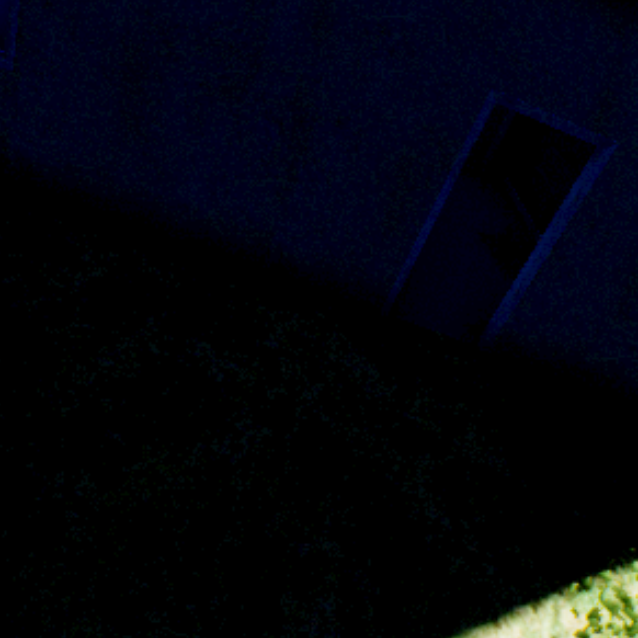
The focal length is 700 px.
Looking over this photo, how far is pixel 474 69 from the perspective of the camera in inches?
253

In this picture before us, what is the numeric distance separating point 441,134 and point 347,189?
0.94m

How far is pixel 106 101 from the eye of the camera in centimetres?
656

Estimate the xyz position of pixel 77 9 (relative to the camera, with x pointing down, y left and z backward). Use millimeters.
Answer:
(-2434, 1994, -6242)

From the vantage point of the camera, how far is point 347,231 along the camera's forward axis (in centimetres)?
707

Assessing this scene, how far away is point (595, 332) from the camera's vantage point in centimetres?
754

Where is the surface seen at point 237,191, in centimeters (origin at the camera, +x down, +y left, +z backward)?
(-112, 78, -691)

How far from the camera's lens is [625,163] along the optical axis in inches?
266

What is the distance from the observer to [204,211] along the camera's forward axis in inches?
276

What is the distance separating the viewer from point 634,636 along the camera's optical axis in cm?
461

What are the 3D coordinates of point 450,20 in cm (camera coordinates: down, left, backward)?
(-229, -103, -627)

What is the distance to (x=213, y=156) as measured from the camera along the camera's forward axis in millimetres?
6764

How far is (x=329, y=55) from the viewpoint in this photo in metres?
6.39
